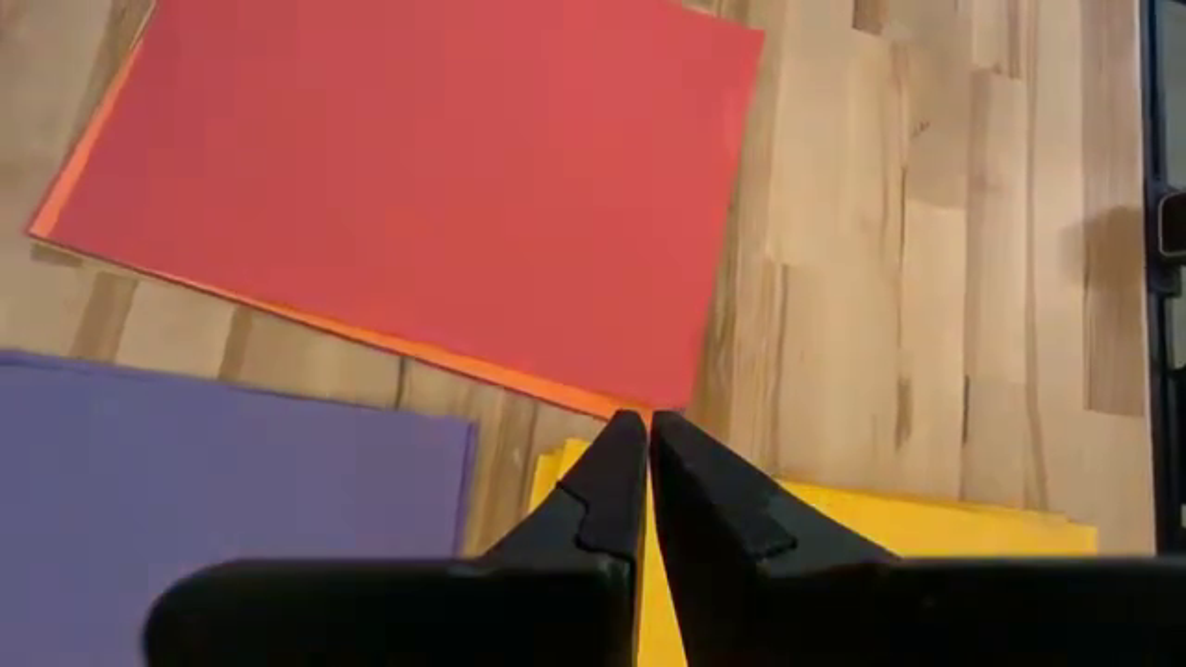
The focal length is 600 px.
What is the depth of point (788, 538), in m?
0.061
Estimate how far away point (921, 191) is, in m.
0.377
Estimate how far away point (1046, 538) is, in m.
0.347
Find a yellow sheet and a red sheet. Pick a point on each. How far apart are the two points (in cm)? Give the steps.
Yellow sheet: pixel (920, 528), depth ≈ 32.8 cm
Red sheet: pixel (427, 169), depth ≈ 31.3 cm
Offset across the image ≈ 32.9 cm
Depth offset = 32.8 - 31.3 = 1.5 cm
Straight-line distance = sqrt(offset across the image^2 + depth offset^2) = sqrt(32.9^2 + 1.5^2) = 32.9 cm
